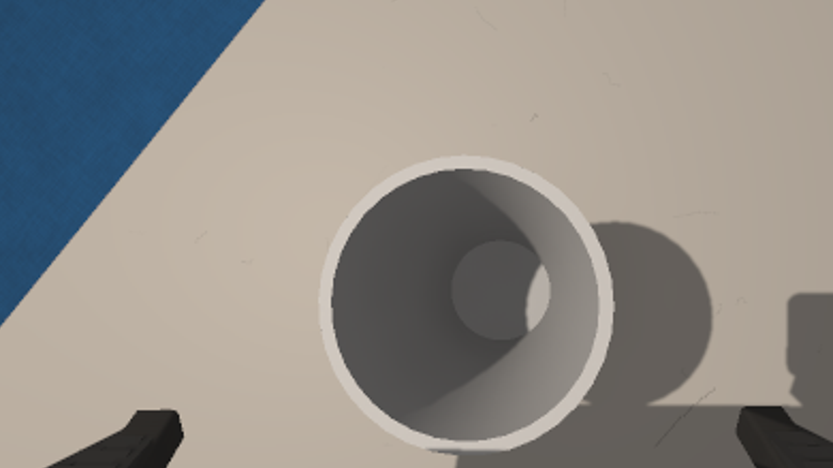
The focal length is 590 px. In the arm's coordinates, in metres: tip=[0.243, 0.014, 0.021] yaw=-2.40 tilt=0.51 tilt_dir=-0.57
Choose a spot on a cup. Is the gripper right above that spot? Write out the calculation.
Cup: at (466, 304)
Spot straight below the gripper: (496, 360)
Gap right in the picture: about -0.015 m
Gap up in the picture: about 0.018 m
Picture right, in the arm's axes = (cos(yaw), sin(yaw)) = (cos(-2.40), sin(-2.40)) = (-0.737, -0.675)
Picture up, in the arm's axes = (-sin(yaw), cos(yaw)) = (0.675, -0.737)
Move = gap right * picture right + gap up * picture up = -0.015 * (-0.737, -0.675) + 0.018 * (0.675, -0.737) = (0.023, -0.003) m
New position = tip + move = (0.243, 0.014) + (0.023, -0.003) = (0.266, 0.011) m
Distance to move = sqrt(0.023^2 + (-0.003)^2) = 0.023 m
Lined up (within 0.02 m)? 0.023 >= 0.02, so no
